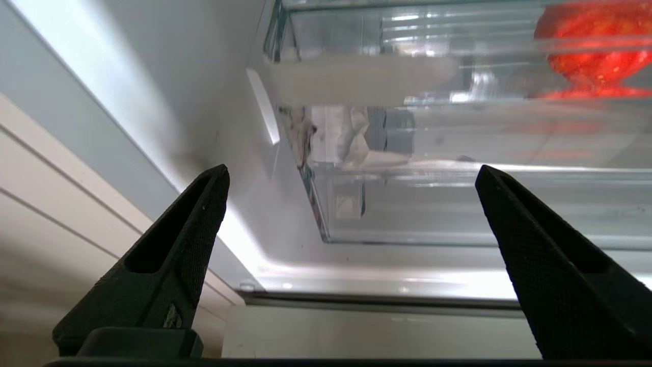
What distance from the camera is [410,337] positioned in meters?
0.239

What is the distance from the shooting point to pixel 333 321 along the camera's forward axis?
249mm

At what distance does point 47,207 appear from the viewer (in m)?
0.214

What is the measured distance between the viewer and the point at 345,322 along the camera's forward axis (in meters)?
0.248

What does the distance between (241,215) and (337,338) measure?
0.412 ft

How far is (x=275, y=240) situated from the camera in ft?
0.729

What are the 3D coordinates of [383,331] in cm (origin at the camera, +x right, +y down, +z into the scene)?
(4.1, 11.0, 24.3)

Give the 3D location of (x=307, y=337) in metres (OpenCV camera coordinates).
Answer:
(-0.015, 0.116, 0.244)

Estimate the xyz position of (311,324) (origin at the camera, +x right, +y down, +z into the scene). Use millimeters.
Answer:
(-12, 108, 249)

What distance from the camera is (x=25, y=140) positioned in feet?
0.516

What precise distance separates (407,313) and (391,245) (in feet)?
0.208

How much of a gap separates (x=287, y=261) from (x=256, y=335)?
0.068m

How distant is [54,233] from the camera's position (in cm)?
25.1

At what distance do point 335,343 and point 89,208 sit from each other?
19.1 cm

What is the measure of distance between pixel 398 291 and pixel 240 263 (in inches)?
4.55

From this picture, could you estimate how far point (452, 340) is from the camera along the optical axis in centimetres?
23.6

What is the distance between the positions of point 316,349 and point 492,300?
13.3 cm

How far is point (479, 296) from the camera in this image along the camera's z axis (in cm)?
23.9
